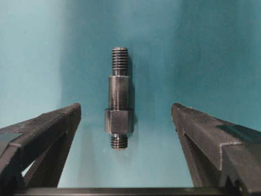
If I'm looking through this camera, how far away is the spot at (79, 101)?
roughly 0.183 m
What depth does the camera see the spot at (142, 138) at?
roughly 0.187 m
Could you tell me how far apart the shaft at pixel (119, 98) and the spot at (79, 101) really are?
roughly 0.032 m
